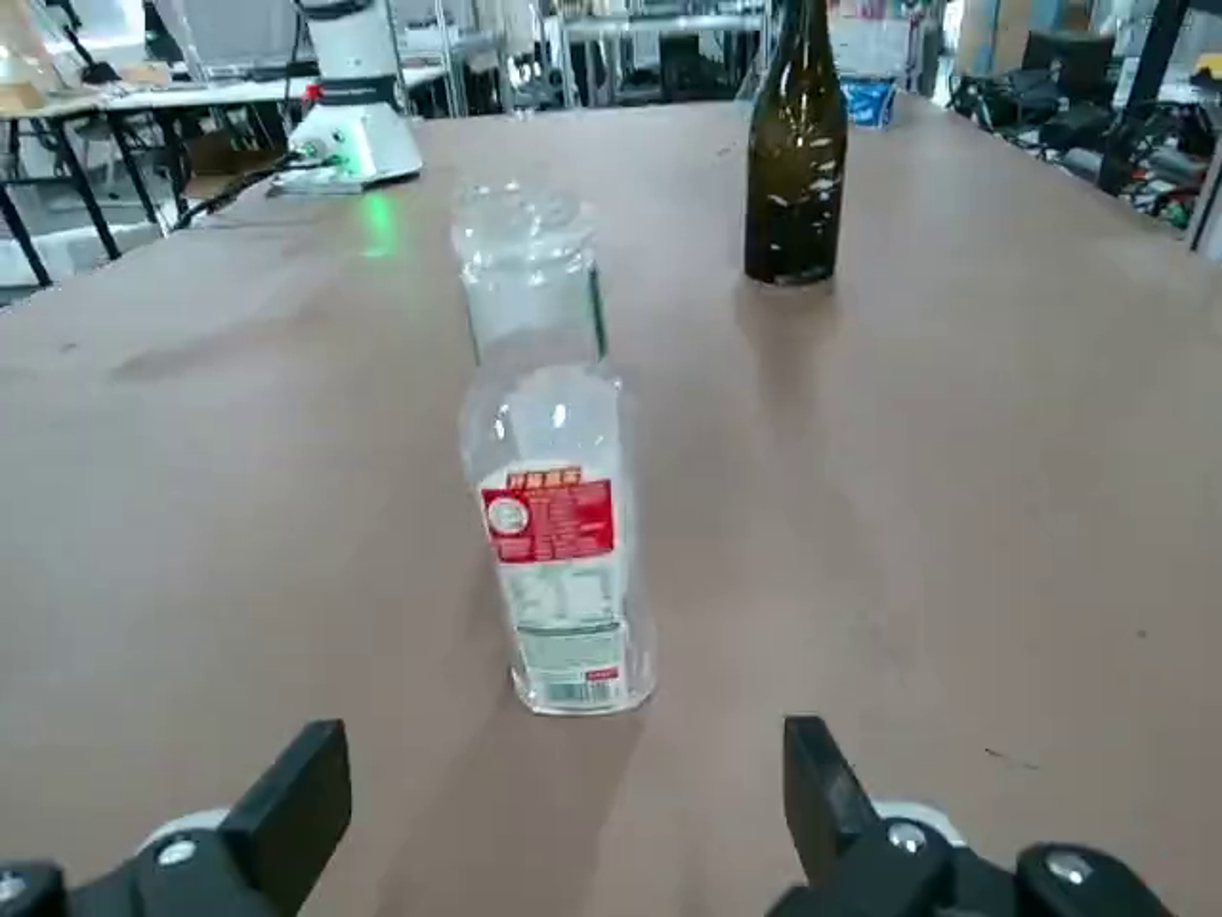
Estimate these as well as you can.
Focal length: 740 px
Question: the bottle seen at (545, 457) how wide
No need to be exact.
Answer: Approx. 5 centimetres

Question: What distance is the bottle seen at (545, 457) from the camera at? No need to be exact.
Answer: Approx. 22 centimetres

